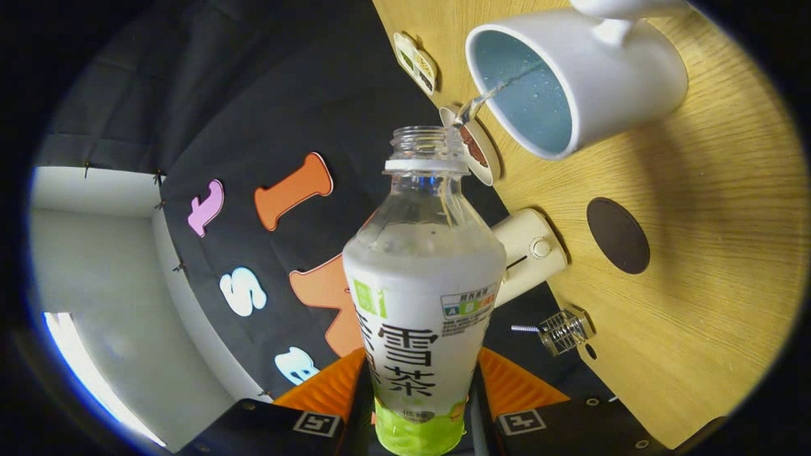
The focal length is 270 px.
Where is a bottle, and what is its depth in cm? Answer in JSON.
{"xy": [424, 257], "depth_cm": 7.7}
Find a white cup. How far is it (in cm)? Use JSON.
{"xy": [592, 108], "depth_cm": 6.7}
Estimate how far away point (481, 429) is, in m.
0.068
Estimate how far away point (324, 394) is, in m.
0.088
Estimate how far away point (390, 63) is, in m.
0.651
